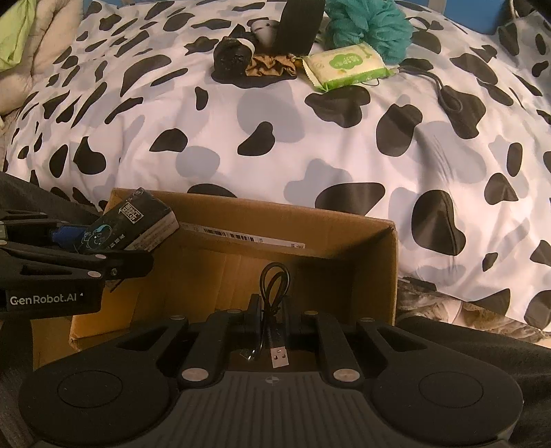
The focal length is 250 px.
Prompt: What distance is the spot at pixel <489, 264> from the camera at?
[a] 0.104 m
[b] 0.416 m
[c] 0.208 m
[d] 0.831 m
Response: c

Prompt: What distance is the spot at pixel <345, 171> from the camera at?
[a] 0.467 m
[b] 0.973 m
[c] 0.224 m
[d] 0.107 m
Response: c

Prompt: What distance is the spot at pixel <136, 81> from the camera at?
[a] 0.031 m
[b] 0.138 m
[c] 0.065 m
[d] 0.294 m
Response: d

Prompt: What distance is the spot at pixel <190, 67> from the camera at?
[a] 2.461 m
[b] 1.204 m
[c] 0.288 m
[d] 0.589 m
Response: c

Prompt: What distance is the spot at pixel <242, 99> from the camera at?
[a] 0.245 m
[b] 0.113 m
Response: a

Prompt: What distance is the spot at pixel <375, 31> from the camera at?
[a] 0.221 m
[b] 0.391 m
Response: a

